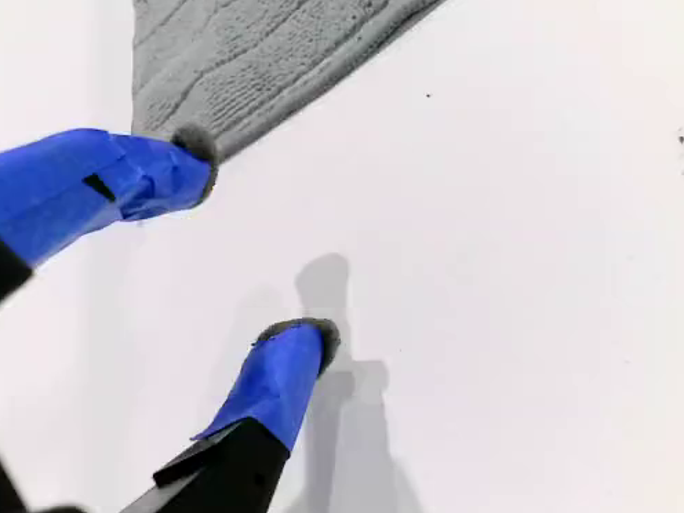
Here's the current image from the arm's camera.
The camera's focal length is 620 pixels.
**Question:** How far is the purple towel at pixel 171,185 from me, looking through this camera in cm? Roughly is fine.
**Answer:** Not in frame

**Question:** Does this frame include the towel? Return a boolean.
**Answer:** True

